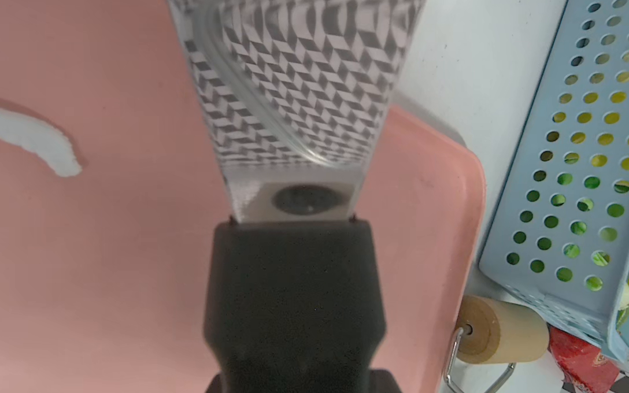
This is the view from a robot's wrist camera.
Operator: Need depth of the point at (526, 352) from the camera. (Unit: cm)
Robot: about 28.7 cm
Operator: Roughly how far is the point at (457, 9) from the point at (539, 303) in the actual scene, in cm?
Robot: about 19.3 cm
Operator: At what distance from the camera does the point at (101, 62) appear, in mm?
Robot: about 111 mm
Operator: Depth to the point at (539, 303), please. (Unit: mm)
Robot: about 293 mm
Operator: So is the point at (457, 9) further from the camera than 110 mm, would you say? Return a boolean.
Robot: true
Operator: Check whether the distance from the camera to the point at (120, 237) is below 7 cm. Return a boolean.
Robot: false
